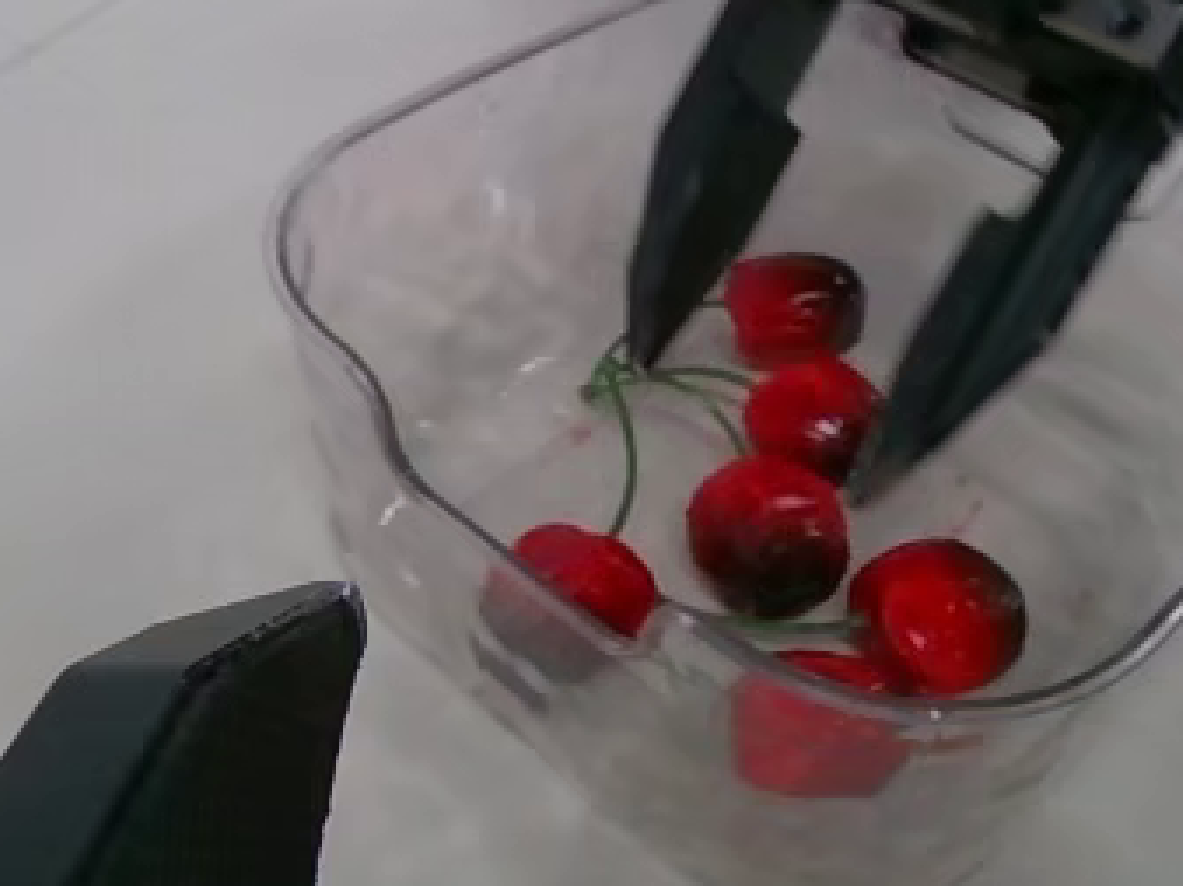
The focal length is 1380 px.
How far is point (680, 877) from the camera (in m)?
0.225
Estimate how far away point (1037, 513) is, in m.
0.287
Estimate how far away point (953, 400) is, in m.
0.230
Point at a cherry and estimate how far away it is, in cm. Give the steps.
Pixel: (768, 541)
Opposite edges: (733, 462), (805, 606)
Size in the image = sqrt((805 - 733)^2 + (606 - 462)^2) = 161 px
Real size: about 3.0 cm
Distance from the camera = focal length * real size / size in the image = 1380 * 3.0 / 161 = 25.7 cm
